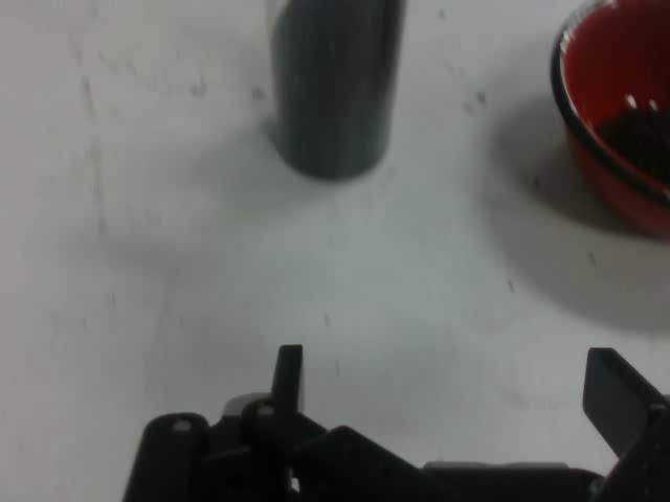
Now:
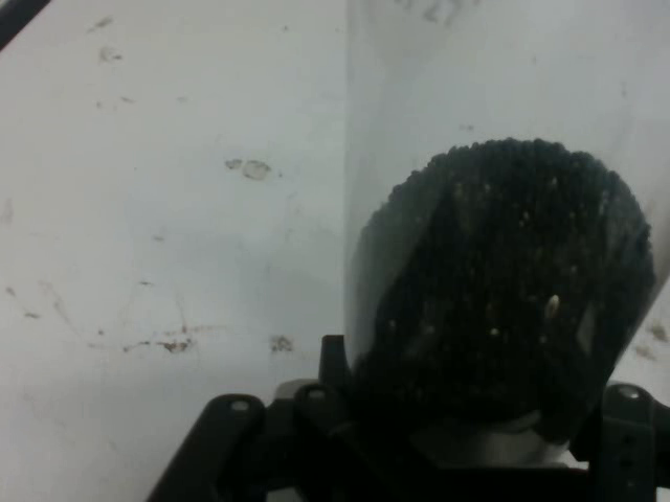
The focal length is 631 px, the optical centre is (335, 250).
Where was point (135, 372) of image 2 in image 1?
[175, 104]
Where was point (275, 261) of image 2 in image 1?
[259, 50]
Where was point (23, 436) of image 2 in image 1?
[116, 130]
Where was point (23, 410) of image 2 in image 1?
[114, 118]
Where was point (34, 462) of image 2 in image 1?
[122, 142]
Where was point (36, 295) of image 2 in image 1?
[115, 61]
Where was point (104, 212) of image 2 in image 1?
[152, 15]
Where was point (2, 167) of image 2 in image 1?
out of view
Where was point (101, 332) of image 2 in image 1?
[154, 82]
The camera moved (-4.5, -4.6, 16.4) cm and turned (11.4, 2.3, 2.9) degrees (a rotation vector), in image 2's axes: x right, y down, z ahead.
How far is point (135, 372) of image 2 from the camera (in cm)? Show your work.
Same point in image 1: (175, 104)
Lens distortion: small
With the camera's turn undone = (175, 104) rotated by (-11.4, -2.3, -2.9) degrees = (148, 240)
Parallax in y = 240 − 372 = -132 px
Pixels from centre = 240 − 250 = -10 px
Depth = (focal length × move down − pixels from centre × move ahead) ÷ parallax = (631 × (-4.6) − (-10) × 16.4) ÷ (-132) = (-2902.6 − (-164)) ÷ (-132) = -2738.6 ÷ (-132) = 20.7 cm
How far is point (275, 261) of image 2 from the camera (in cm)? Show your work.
Same point in image 1: (259, 50)
Lens distortion: small
With the camera's turn undone = (259, 50) rotated by (-11.4, -2.3, -2.9) degrees = (230, 185)
Parallax in y = 185 − 261 = -76 px
Pixels from centre = 185 − 250 = -65 px
Depth = (focal length × move down − pixels from centre × move ahead) ÷ parallax = (631 × (-4.6) − (-65) × 16.4) ÷ (-76) = (-2902.6 − (-1066)) ÷ (-76) = -1836.6 ÷ (-76) = 24.2 cm
